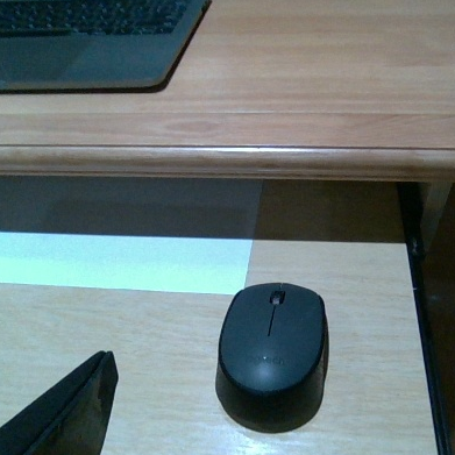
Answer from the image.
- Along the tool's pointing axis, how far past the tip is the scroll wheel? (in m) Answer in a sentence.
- The approach depth from the fingertips to the scroll wheel is about 0.158 metres.
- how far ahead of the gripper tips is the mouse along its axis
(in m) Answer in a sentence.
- Projected onto the approach axis, the distance from the fingertips to the mouse comes to 0.124 metres.
